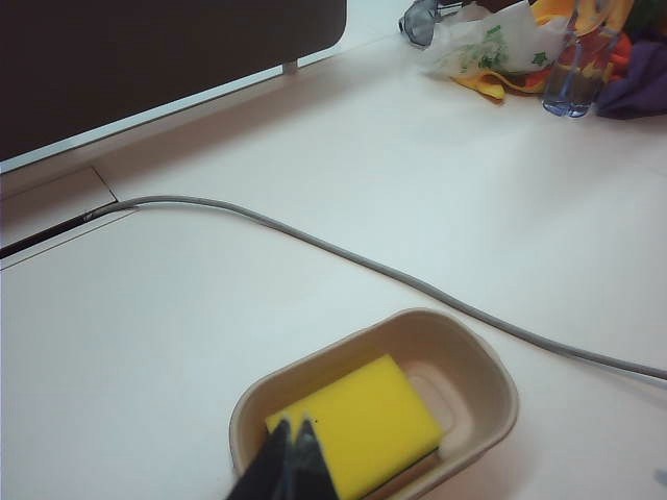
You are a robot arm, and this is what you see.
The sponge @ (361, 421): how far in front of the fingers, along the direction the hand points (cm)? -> about 8.1 centimetres
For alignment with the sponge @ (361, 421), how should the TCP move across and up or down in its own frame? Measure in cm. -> right 2.9 centimetres, then down 7.6 centimetres
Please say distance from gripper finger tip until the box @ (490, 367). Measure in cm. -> about 17.7 centimetres
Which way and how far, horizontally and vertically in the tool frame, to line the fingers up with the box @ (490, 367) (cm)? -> right 12.2 centimetres, then down 5.4 centimetres
